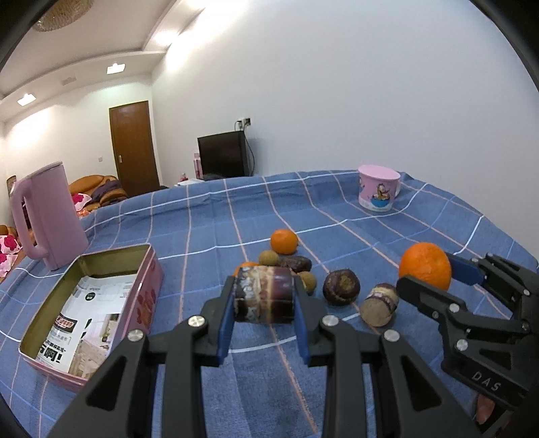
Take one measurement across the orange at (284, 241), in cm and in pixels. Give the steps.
Real size: about 3.8 cm
Edge pixels: (270, 240), (297, 243)
Apparent size = sqrt((297 - 270)^2 + (243 - 240)^2) = 27 px
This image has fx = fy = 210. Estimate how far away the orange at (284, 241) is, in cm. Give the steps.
Distance = focal length * real size / apparent size = 210 * 3.8 / 27 = 29.6 cm
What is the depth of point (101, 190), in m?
2.56
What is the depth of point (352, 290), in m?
0.19
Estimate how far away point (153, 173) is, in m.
3.88
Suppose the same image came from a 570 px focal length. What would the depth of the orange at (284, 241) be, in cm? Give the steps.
Distance = focal length * real size / apparent size = 570 * 3.8 / 27 = 80.2 cm
